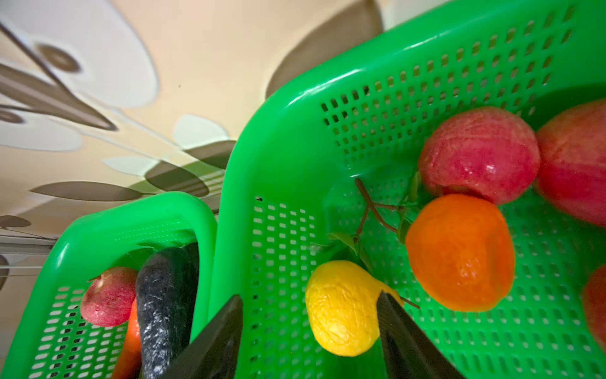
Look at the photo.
Query: Which direction, left or right, in the camera's frame, would you tell someone to slide the gripper so it sits level with the orange at [459, 245] side to side?
Result: right
Query: In Hebrew reading order, which of the yellow fruit at [344, 291] or the red apple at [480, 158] would be read last?
Result: the yellow fruit
Query: If a scanner swept across the photo starting from its right edge, which would it reach first, the yellow fruit at [344, 291] or the red apple?
Result: the red apple
Query: A horizontal line sweeps down the photo from the top edge. Which of the red apple or the orange at [459, 245] does it touch first?
Result: the red apple
